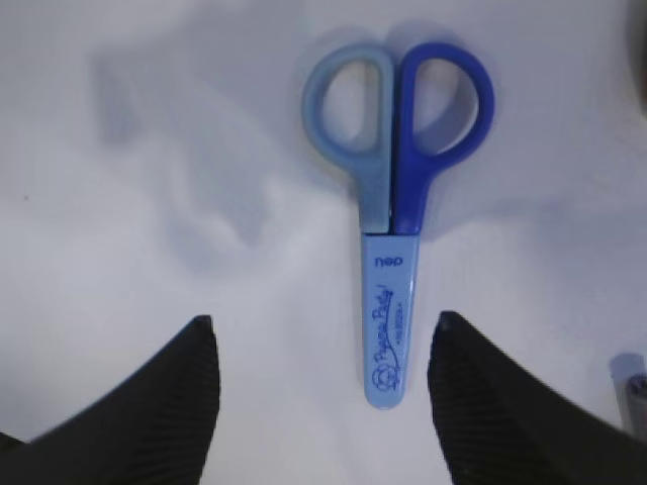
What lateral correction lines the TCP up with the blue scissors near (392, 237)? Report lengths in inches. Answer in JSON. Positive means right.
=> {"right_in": 0.9}
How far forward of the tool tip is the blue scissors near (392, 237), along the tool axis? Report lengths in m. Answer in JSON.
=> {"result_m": 0.036}
